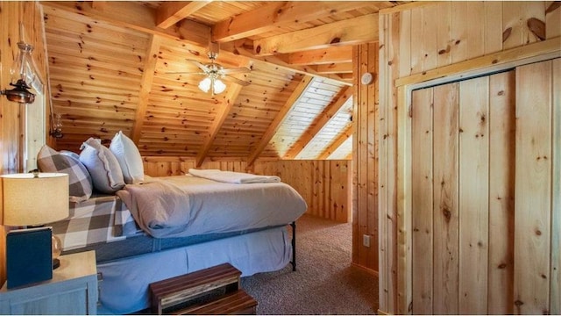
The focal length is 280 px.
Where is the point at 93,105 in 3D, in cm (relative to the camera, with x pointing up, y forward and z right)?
(71, 374, -253)

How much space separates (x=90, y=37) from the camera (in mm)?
2961

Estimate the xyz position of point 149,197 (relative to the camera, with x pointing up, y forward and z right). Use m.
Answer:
(-0.29, 1.99, -0.94)

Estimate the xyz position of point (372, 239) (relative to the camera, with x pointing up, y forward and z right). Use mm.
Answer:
(-822, 2805, 928)

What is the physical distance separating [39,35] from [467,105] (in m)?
3.51

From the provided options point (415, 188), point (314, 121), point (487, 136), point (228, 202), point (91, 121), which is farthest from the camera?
point (314, 121)

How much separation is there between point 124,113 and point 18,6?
2556 mm

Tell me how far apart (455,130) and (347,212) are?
327 cm

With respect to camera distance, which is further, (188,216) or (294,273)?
(294,273)

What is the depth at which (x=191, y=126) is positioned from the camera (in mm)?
4738

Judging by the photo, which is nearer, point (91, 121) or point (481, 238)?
point (481, 238)

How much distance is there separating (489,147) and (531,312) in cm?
85

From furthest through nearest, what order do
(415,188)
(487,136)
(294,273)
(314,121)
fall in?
1. (314,121)
2. (294,273)
3. (415,188)
4. (487,136)

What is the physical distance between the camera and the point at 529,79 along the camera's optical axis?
137cm

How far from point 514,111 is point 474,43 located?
437 mm

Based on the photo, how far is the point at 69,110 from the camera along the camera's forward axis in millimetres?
3674

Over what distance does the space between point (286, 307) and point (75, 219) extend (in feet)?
5.36

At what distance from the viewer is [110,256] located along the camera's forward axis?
1942 mm

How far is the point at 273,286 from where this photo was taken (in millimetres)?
2510

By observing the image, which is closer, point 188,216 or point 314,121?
point 188,216

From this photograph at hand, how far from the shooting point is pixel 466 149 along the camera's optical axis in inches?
64.1

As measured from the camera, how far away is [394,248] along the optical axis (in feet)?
6.46

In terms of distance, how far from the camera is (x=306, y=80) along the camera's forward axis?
449 cm
